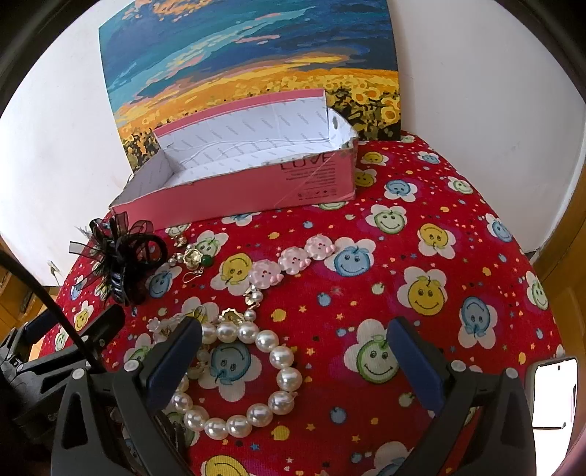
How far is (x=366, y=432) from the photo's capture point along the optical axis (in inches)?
3.17

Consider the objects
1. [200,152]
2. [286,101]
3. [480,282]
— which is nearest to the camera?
[480,282]

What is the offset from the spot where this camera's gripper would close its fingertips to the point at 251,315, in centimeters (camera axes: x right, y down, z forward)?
(-2.8, 0.2, 0.5)

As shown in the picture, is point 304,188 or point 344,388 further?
point 304,188

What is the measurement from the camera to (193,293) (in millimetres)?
157

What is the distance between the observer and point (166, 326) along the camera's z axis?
0.133 metres

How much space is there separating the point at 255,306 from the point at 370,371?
8.1cm

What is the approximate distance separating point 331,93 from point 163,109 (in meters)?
0.266

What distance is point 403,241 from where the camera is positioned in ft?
0.522

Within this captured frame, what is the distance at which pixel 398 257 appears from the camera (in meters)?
0.151

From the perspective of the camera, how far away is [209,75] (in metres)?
0.237

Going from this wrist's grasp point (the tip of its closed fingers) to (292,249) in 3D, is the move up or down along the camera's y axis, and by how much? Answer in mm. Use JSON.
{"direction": "up", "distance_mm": 40}

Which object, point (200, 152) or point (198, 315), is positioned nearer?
point (198, 315)

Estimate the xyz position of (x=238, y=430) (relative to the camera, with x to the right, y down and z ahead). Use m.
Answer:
(-0.027, 0.087, 0.084)

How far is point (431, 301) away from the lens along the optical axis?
0.123 m

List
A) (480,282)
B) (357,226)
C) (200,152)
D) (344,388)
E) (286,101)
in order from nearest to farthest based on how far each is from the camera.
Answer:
(344,388) < (480,282) < (357,226) < (286,101) < (200,152)

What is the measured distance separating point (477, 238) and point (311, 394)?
0.586ft

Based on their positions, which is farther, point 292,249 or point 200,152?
point 200,152

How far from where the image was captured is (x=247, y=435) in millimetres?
84

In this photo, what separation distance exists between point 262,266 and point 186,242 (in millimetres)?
97

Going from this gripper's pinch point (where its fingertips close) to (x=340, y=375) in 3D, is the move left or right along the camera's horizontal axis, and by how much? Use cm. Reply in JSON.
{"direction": "right", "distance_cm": 2.3}

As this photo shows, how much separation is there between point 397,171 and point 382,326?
18.8 centimetres

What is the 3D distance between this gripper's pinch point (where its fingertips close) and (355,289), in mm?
43

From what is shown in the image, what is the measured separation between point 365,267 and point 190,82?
0.353 metres

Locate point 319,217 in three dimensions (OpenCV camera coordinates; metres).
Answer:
(0.022, -0.031, 0.192)

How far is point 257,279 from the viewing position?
0.474 feet

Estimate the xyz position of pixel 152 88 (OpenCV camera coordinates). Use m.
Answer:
(-0.230, -0.270, 0.236)
